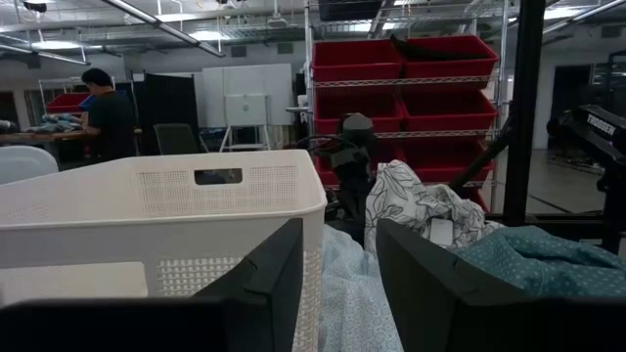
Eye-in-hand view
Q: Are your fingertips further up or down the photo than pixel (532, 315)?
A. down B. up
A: B
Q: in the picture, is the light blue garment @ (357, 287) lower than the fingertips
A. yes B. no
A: A
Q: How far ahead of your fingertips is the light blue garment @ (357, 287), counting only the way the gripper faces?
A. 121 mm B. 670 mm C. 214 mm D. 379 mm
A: C
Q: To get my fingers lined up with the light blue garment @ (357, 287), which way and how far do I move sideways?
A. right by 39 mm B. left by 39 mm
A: A
